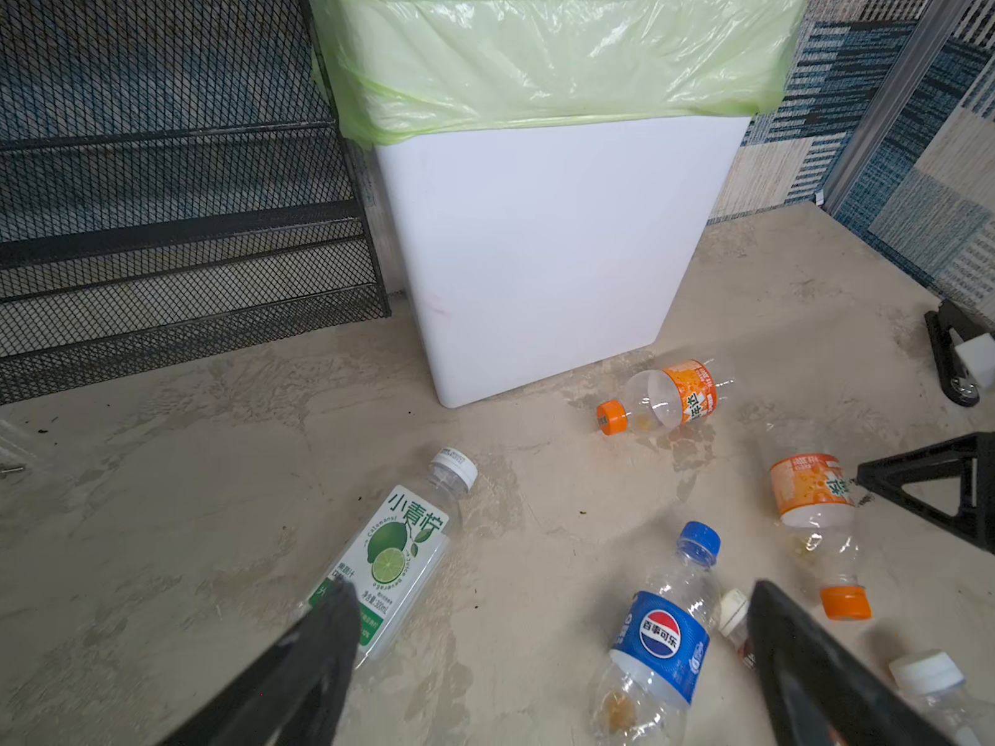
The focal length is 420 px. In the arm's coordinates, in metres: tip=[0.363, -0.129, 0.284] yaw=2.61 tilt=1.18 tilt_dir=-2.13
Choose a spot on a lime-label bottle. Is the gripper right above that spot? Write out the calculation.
Lime-label bottle: pixel (392, 548)
Going straight down, the gripper lands at: (520, 702)
Error right in the image ≈ -0.100 m
Error up in the image ≈ 0.083 m
Image right, in the arm's axes = (cos(yaw), sin(yaw)) = (cos(2.61), sin(2.61)) = (-0.862, 0.507)
Image up, in the arm's axes = (-sin(yaw), cos(yaw)) = (-0.507, -0.862)
Move = error right * image right + error up * image up = -0.100 * (-0.862, 0.507) + 0.083 * (-0.507, -0.862) = (0.044, -0.122) m
Target = tip + move = (0.363, -0.129) + (0.044, -0.122) = (0.407, -0.251) m
Length of the move = sqrt(0.044^2 + (-0.122)^2) = 0.130 m
Lined up (within 0.02 m)? 0.130 >= 0.02, so no
